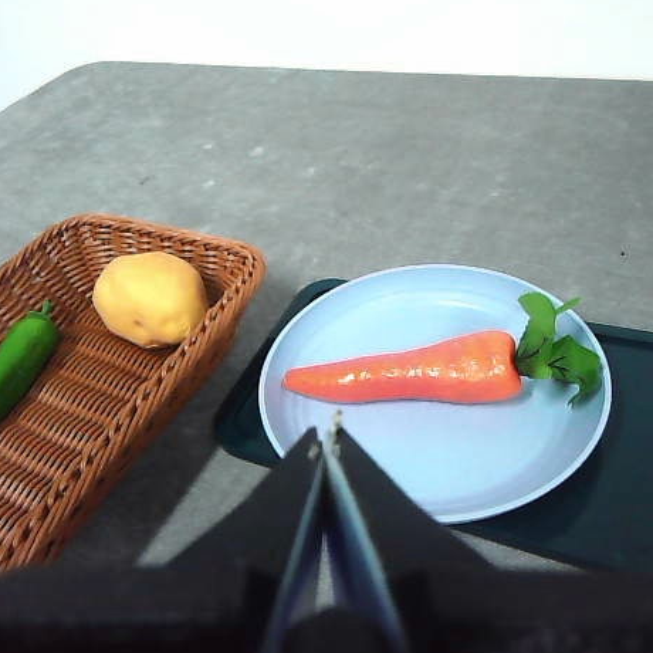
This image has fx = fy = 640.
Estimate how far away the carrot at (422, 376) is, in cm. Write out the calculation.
Actual size ≈ 12.5 cm
Edges: (305, 395), (514, 362)
Size in pixels = √((514 - 305)² + (395 - 362)²) = 212 px
Depth = focal length × actual size / size in pixels = 640 × 12.5 / 212 = 37.7 cm
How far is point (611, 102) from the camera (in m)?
0.643
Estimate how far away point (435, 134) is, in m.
0.655
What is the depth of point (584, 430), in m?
0.338
